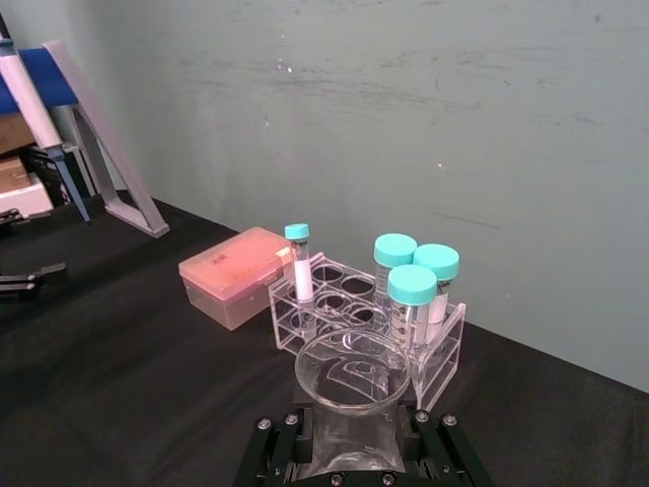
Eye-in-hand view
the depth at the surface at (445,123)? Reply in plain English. Depth: 24.6 inches.
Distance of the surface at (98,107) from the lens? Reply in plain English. Looks like 21.6 inches.
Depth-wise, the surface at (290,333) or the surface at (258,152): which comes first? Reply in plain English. Going with the surface at (290,333).
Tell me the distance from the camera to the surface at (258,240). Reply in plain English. Depth: 18.9 inches.
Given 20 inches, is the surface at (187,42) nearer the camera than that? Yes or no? No
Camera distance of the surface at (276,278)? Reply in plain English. I'd estimate 17.4 inches.
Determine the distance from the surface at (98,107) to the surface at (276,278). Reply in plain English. Around 14.2 inches.
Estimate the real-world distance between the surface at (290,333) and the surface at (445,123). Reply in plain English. Somewhere around 16.4 inches.
